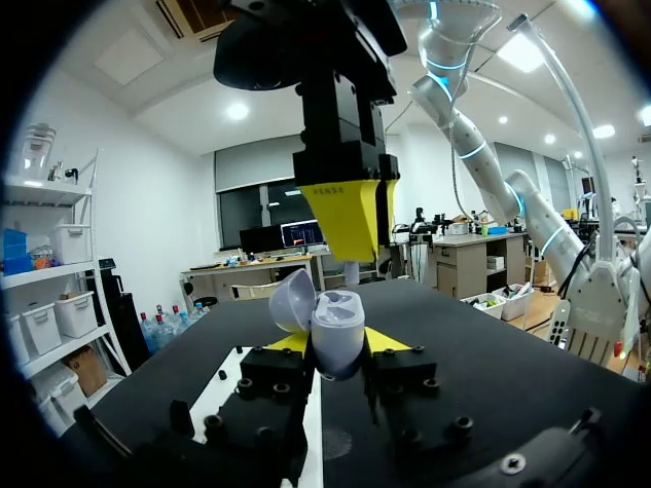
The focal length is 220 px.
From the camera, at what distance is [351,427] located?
6.08 inches

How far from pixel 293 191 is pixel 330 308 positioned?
10.282ft

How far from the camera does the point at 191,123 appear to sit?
1.923 metres

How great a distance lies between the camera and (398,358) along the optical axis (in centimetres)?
7.6

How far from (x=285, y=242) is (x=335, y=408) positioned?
258.1 centimetres

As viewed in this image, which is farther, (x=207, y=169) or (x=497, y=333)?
(x=207, y=169)

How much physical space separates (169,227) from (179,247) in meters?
0.303

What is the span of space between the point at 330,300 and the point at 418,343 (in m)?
0.264

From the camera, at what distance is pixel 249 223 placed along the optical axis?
10.199 feet

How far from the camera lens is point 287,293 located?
10.3cm

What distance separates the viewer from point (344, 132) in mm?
64

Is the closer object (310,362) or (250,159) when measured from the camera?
(310,362)

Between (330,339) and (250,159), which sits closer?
(330,339)

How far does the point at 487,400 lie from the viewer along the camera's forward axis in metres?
0.130

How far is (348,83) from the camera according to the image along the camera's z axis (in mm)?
69

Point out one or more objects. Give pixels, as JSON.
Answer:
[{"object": "small pale earbud", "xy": [350, 272]}]

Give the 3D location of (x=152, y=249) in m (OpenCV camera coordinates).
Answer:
(-1.906, 0.046, 1.824)

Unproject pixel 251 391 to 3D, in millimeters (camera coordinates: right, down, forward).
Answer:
(-28, 55, 64)
